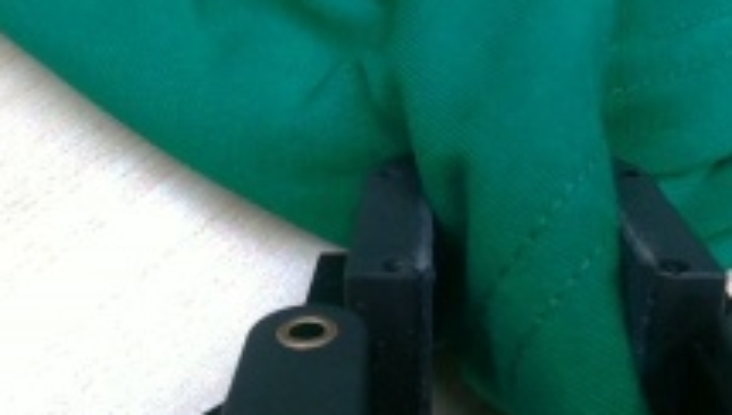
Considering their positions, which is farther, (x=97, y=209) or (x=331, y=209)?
(x=97, y=209)

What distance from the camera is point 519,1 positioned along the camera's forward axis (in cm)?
10.5

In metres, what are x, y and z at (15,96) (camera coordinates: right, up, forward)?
(-0.060, 0.019, 0.132)

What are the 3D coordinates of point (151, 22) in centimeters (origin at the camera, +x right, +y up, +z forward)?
(-3.3, 2.9, 11.8)

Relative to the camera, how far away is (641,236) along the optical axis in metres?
0.077

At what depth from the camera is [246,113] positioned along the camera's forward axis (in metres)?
0.104

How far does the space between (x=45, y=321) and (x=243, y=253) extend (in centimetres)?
3.0

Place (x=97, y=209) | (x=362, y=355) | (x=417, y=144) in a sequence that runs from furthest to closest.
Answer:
(x=97, y=209)
(x=417, y=144)
(x=362, y=355)

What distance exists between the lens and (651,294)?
71 millimetres

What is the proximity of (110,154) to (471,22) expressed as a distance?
0.061 m

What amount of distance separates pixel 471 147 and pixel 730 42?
5.4 cm

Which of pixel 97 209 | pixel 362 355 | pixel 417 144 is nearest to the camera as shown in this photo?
pixel 362 355

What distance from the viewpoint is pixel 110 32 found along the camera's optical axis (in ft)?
0.385

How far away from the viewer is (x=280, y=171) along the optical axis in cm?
10.0

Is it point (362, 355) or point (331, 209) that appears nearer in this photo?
point (362, 355)

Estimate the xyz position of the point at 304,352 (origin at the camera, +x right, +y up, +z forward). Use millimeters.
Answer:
(-5, -13, 68)

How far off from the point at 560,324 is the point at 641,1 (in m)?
0.066

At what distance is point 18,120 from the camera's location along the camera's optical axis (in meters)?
0.131

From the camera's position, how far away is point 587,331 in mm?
77

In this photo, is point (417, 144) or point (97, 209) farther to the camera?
point (97, 209)

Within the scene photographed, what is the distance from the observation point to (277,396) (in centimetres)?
6.2
